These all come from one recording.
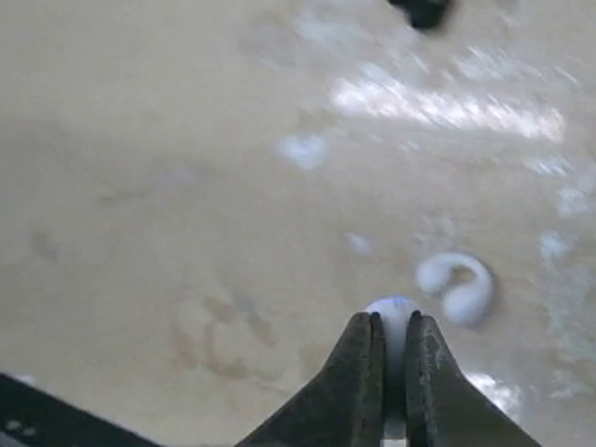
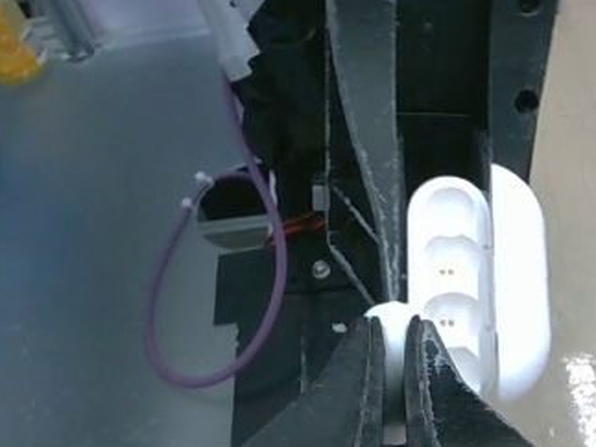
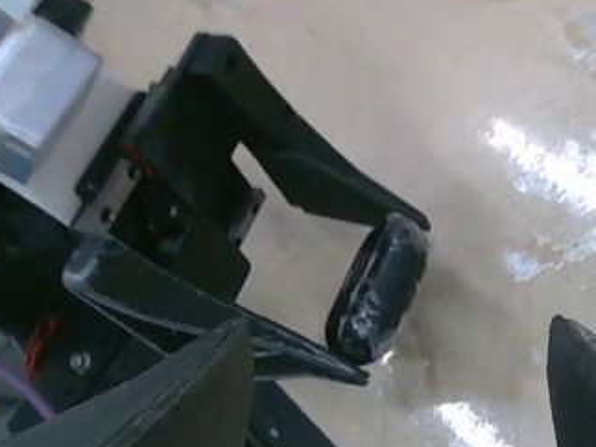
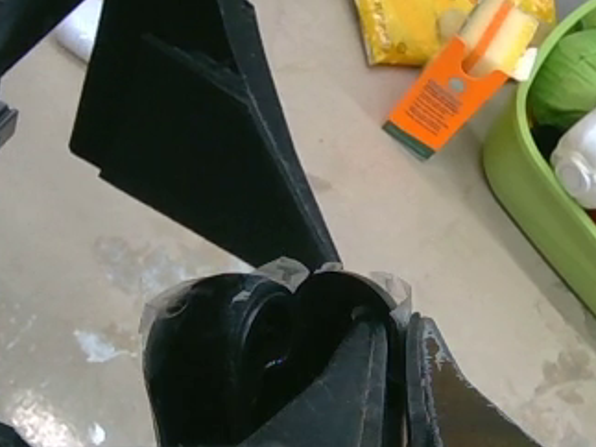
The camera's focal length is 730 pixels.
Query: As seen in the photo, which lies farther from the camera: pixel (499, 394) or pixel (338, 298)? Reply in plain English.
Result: Out of pixel (499, 394) and pixel (338, 298), the one further from the camera is pixel (499, 394).
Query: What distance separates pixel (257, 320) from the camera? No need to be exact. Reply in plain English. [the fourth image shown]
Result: Looking through the camera, pixel (257, 320) is about 0.13 meters away.
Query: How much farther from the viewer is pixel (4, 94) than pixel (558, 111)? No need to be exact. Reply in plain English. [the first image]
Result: Seen from the camera, pixel (4, 94) lies further off than pixel (558, 111) by about 0.18 meters.
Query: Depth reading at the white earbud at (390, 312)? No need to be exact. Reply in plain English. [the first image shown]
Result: The camera is separated from the white earbud at (390, 312) by 0.14 meters.
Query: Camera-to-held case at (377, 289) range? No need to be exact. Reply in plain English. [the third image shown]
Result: The camera sees the held case at (377, 289) at a depth of 0.29 meters.
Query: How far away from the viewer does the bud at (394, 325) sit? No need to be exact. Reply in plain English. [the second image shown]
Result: The bud at (394, 325) is at a depth of 0.13 meters.
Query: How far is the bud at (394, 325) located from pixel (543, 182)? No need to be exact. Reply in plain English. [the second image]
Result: The distance from the bud at (394, 325) to pixel (543, 182) is 0.47 meters.
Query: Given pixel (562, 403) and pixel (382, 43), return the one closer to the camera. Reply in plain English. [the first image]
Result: Of pixel (562, 403) and pixel (382, 43), the camera is closer to pixel (562, 403).
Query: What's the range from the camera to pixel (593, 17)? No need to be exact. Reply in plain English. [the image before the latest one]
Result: From where the picture was taken, pixel (593, 17) is about 0.38 meters away.
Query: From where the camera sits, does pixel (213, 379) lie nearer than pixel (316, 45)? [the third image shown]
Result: yep
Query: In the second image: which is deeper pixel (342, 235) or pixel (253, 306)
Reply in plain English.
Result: Checking pixel (342, 235) against pixel (253, 306), the farther from the camera turns out to be pixel (253, 306).
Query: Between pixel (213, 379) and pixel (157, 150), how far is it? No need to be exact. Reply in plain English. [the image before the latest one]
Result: The estimated distance from pixel (213, 379) to pixel (157, 150) is 0.18 meters.
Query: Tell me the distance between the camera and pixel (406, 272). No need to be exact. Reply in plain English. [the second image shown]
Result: Looking through the camera, pixel (406, 272) is about 0.20 meters away.
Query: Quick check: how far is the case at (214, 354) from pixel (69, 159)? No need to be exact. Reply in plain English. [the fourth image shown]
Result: The Euclidean distance from the case at (214, 354) to pixel (69, 159) measures 0.35 meters.
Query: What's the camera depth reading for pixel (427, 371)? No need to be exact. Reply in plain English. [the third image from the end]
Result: The distance from the camera to pixel (427, 371) comes out to 0.11 meters.
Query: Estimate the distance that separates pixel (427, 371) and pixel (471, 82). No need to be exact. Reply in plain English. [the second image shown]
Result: Measured in 3D, the distance from pixel (427, 371) to pixel (471, 82) is 0.16 meters.
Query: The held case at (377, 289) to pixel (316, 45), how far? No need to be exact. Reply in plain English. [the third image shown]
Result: Straight-line distance, the held case at (377, 289) to pixel (316, 45): 0.25 meters.
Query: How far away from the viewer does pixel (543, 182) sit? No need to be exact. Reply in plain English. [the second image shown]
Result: Pixel (543, 182) lies at roughly 0.56 meters from the camera.
